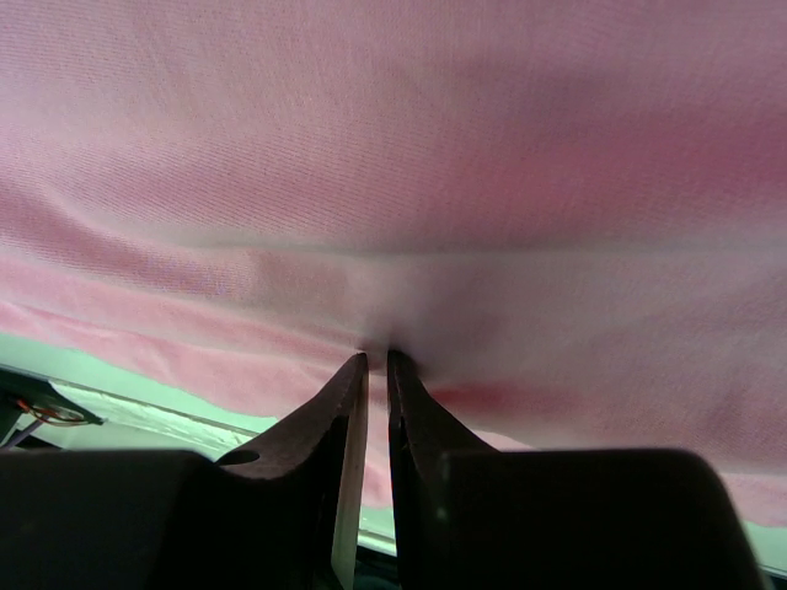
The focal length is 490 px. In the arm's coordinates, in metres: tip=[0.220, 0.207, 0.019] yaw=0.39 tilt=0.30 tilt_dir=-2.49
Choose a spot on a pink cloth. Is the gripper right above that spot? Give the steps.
Pink cloth: at (523, 193)
Spot straight below the gripper: (378, 361)
Gap right in the picture ≈ 0.029 m
Gap up in the picture ≈ 0.077 m
Picture right, in the arm's axes = (cos(yaw), sin(yaw)) = (cos(0.39), sin(0.39)) = (0.925, 0.380)
Picture up, in the arm's axes = (-sin(yaw), cos(yaw)) = (-0.380, 0.925)
Move = gap right × picture right + gap up × picture up = 0.029 × (0.925, 0.380) + 0.077 × (-0.380, 0.925) = (-0.002, 0.082) m
Target = tip + move = (0.220, 0.207) + (-0.002, 0.082) = (0.218, 0.289) m
Distance to move = √((-0.002)² + 0.082²) = 0.082 m
Lined up (within 0.02 m)? 0.082 ≥ 0.02, so no
